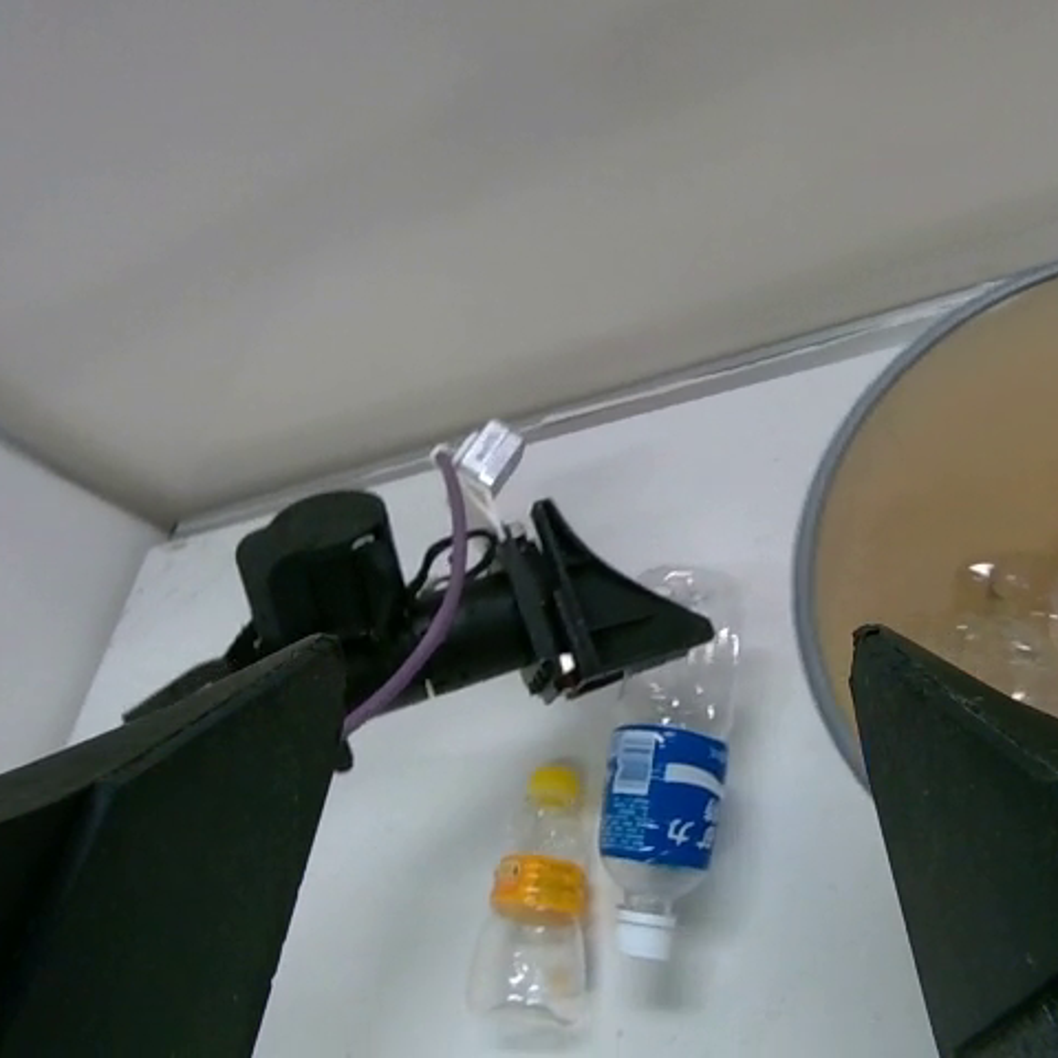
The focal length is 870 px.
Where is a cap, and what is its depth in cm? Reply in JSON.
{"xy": [646, 935], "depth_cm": 47.0}
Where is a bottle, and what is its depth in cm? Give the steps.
Location: (664, 776)
Opposite edges: (608, 757), (726, 772)
Apparent size = sqrt((726 - 608)**2 + (772 - 757)**2) = 119 px
True size ~ 6.9 cm
Distance = focal length * true size / apparent size = 870 * 6.9 / 119 = 50.4 cm
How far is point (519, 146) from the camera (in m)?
0.596
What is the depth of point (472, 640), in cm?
45.7
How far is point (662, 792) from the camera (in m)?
0.478
